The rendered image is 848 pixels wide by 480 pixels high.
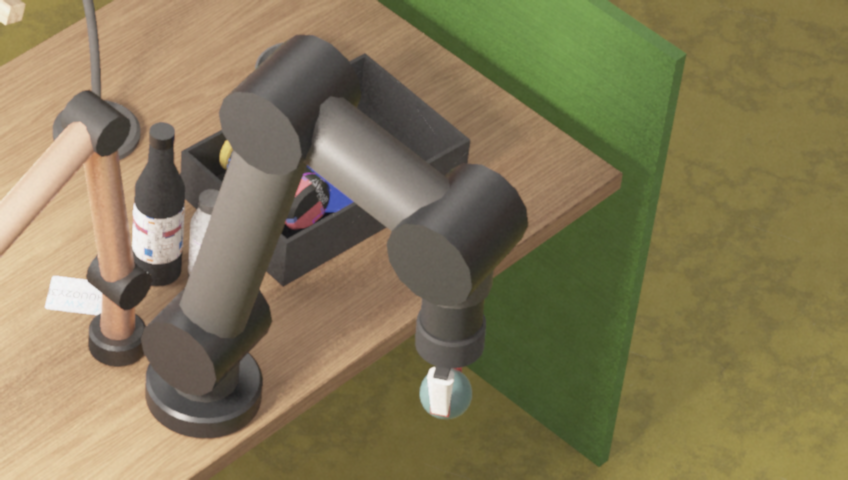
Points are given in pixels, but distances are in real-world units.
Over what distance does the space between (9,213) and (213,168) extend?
602mm

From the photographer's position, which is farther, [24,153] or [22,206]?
[24,153]

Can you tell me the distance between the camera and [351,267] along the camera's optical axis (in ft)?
13.029

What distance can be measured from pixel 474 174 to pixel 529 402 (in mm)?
1306

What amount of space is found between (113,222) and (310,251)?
0.355m

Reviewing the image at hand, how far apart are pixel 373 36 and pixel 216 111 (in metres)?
0.257

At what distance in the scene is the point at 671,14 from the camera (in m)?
5.292

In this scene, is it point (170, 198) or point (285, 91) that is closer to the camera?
point (285, 91)

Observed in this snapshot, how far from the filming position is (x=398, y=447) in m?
4.586

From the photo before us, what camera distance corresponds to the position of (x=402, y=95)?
4.103 m

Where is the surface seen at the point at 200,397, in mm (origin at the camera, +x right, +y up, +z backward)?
(-258, -181, -3745)

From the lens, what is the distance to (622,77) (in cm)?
413.2

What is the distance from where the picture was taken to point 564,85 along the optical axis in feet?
13.860

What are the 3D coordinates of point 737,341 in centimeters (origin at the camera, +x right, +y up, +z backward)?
(46.2, -15.0, -478.8)

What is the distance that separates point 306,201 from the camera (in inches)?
154.50

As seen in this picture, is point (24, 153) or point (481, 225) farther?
point (24, 153)

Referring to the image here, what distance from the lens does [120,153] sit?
4.056 m

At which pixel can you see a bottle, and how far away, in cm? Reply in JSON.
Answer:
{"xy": [159, 210], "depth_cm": 382.8}
